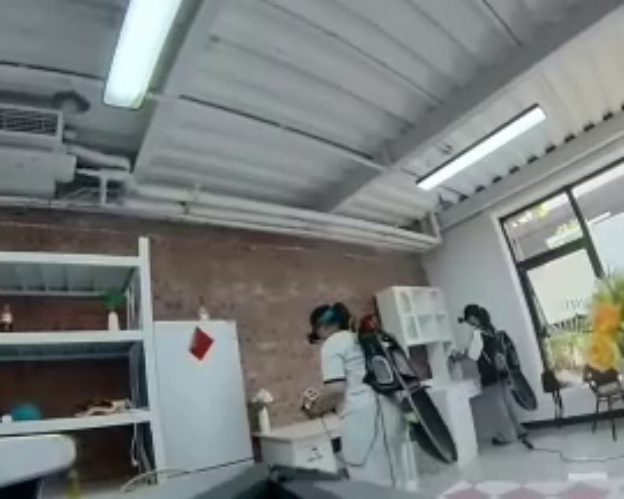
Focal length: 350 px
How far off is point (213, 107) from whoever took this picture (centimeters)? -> 223.4 cm
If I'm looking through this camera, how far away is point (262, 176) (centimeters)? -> 334.8 cm
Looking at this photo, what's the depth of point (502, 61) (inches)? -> 94.6 in
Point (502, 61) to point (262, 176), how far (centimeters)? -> 226.3 cm
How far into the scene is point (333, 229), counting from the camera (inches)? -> 151.3 in
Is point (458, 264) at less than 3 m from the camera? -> no
